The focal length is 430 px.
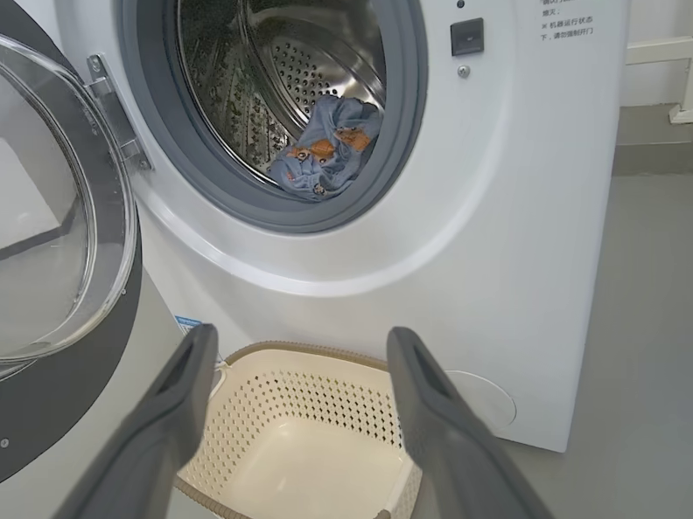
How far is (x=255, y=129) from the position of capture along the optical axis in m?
0.59

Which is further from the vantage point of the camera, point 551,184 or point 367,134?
point 367,134

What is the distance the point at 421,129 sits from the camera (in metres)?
0.35

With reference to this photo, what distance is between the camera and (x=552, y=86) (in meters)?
0.28

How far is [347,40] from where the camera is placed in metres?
0.59

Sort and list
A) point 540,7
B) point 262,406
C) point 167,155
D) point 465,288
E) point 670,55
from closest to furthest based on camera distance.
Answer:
point 540,7, point 465,288, point 167,155, point 262,406, point 670,55

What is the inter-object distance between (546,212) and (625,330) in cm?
35.9

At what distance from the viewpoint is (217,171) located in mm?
487

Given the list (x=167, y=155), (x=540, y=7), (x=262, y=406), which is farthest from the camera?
(x=262, y=406)

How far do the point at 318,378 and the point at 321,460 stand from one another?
0.11 meters

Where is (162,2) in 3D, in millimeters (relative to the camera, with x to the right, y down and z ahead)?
(-182, -258, 404)

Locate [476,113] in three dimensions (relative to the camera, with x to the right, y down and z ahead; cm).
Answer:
(9.3, -10.6, 32.5)

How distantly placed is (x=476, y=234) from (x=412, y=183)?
0.07 metres

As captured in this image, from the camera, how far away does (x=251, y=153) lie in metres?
0.56

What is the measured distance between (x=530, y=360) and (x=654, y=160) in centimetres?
64.5

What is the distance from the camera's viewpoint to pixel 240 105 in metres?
0.59

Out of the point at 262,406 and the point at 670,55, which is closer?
the point at 262,406

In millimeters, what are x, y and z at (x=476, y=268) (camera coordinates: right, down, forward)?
(109, 8, 379)

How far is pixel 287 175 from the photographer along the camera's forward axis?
0.49 metres

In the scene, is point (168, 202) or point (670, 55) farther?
point (670, 55)

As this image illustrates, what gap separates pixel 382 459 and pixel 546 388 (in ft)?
0.73

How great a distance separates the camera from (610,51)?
0.26 meters

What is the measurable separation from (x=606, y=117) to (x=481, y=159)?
0.08m
